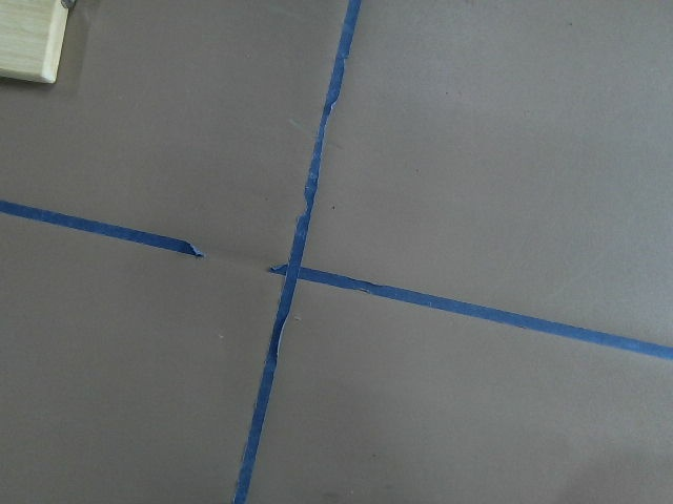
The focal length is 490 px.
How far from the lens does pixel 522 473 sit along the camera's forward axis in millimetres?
391

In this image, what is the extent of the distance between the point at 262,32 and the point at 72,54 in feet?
0.51

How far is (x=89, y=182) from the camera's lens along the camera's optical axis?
395 mm

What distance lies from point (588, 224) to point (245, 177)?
27.9 centimetres

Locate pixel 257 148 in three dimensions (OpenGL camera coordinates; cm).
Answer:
(-6.5, 8.3, -39.4)

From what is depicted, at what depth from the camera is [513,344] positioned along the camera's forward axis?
15.40 inches

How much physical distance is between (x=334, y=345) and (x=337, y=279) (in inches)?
2.11

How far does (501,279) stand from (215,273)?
23.1 centimetres

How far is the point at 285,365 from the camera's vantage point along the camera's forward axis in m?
0.39

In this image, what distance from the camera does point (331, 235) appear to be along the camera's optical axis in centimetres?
39.3

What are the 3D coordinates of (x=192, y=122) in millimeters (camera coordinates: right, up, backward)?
(-117, 104, -394)

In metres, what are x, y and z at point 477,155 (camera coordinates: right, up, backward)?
(0.113, 0.076, -0.392)

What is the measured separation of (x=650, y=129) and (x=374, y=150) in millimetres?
222

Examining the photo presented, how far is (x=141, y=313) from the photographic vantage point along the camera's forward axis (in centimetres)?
39.4

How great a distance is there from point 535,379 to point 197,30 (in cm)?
39.3

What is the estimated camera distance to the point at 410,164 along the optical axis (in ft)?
1.29

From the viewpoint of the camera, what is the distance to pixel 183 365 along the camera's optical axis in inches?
15.50

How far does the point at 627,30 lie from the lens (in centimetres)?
39.1
